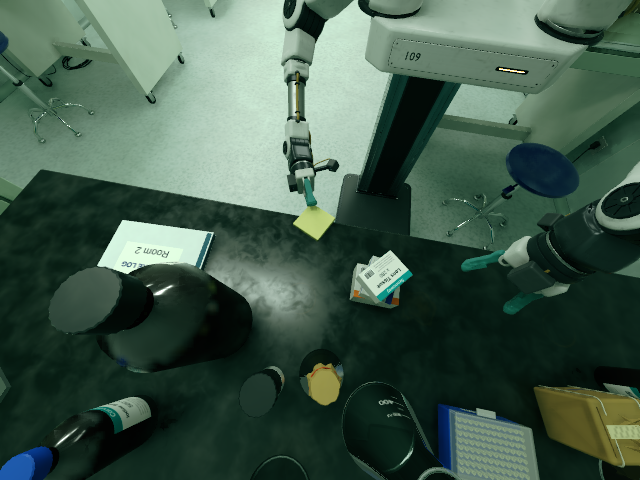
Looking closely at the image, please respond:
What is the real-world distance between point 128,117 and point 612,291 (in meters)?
2.790

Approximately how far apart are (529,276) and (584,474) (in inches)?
16.17

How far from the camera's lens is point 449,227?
4.951ft

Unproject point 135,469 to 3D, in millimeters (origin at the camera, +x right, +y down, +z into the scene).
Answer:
(-302, 375, 371)

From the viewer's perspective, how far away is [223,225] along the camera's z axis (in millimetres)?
554

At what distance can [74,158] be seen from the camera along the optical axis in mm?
1641

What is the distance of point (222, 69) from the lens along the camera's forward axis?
2108mm

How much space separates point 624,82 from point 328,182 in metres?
1.573

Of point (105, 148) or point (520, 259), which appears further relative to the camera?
point (105, 148)

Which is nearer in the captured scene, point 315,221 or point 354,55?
point 315,221

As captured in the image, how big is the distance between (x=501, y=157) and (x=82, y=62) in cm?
374.8

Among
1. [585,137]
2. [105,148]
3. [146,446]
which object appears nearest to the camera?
[146,446]

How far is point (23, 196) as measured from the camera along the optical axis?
569 mm

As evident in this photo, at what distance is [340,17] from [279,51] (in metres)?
0.942

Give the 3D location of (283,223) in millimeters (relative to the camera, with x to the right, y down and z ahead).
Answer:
(-90, -41, 562)

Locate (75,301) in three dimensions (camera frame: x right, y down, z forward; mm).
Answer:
(-201, 51, 187)

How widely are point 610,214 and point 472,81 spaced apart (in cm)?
40.8

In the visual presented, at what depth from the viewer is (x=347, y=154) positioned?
5.703 ft

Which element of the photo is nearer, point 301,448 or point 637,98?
point 301,448

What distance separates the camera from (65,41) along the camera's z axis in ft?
6.425

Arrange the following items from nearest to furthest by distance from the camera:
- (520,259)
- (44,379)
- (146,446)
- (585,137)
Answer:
(520,259)
(146,446)
(44,379)
(585,137)

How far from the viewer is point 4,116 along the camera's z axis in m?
1.784

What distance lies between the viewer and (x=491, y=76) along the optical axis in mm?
469
